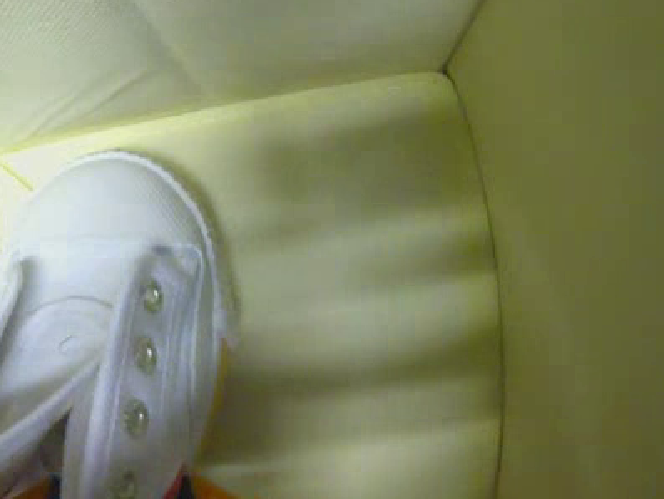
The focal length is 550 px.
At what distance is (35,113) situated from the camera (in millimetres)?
141

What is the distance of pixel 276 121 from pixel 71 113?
0.069 metres

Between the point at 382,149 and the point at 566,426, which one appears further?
the point at 382,149

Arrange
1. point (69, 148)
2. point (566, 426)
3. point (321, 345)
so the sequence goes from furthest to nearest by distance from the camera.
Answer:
1. point (321, 345)
2. point (69, 148)
3. point (566, 426)

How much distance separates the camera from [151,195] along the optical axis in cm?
16.6

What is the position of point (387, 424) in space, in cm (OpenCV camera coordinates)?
(2.5, 7.4, 20.3)

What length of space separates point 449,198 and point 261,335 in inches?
3.41

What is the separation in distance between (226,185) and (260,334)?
62 millimetres

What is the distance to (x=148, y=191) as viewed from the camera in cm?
16.7

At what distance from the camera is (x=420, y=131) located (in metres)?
0.187

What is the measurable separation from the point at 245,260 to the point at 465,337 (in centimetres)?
8.8

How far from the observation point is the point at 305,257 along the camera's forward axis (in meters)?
0.192

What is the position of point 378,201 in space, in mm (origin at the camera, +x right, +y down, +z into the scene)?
(17, -18, 190)

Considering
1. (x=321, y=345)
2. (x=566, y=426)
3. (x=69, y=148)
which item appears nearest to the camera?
(x=566, y=426)

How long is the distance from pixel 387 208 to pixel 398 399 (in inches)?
3.12

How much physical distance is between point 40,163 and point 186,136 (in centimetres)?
5.3

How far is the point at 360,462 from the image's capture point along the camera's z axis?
205 millimetres

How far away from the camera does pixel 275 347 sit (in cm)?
19.7

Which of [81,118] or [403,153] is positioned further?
[403,153]

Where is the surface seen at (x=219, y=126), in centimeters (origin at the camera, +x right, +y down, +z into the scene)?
(-3.7, -4.9, 18.4)

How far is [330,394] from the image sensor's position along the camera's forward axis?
200 mm

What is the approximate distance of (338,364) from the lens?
0.199 meters
